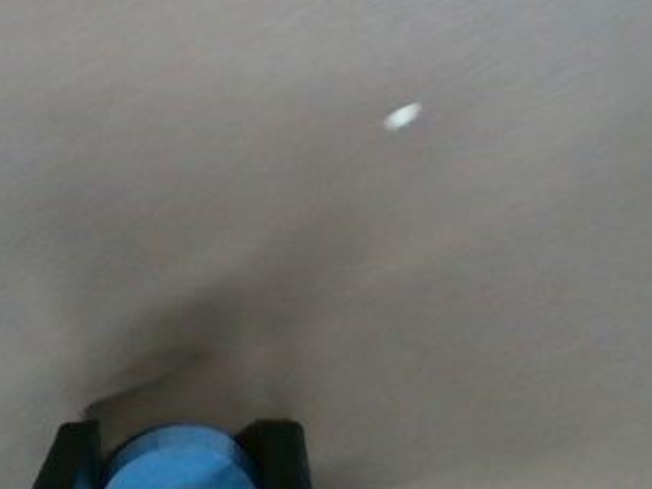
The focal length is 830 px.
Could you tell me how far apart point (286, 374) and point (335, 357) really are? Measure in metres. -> 0.010 m
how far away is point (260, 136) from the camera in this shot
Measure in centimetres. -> 15.1 cm
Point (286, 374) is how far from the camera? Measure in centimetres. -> 16.1 cm
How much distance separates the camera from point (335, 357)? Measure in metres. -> 0.161 m
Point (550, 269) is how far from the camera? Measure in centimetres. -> 15.9 cm
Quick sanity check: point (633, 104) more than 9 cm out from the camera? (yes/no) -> Yes
